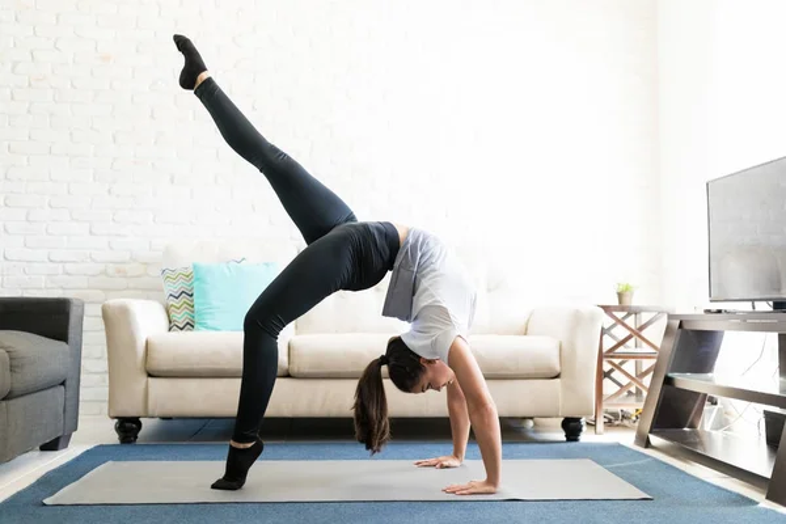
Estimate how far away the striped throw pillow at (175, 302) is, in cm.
398.4
